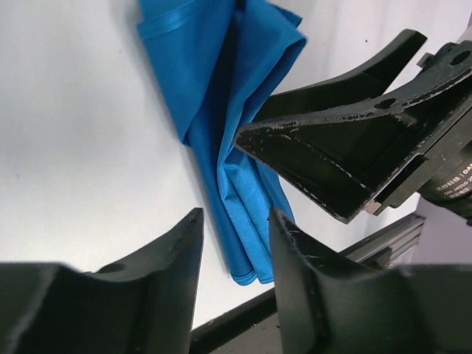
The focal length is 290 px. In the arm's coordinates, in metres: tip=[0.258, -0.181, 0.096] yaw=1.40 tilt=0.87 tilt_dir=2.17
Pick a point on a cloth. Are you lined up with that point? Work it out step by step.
Cloth: at (220, 54)
Going straight down, the gripper lands at: (160, 176)
Error right in the picture ≈ 0.042 m
Error up in the picture ≈ 0.083 m
Picture right, in the arm's axes = (cos(yaw), sin(yaw)) = (cos(1.40), sin(1.40)) = (0.170, 0.985)
Picture up, in the arm's axes = (-sin(yaw), cos(yaw)) = (-0.985, 0.170)
Move = error right × picture right + error up × picture up = 0.042 × (0.170, 0.985) + 0.083 × (-0.985, 0.170) = (-0.075, 0.055) m
Target = tip + move = (0.258, -0.181) + (-0.075, 0.055) = (0.183, -0.126) m
Length of the move = √((-0.075)² + 0.055²) = 0.093 m
Lined up (within 0.02 m)? 0.093 ≥ 0.02, so no
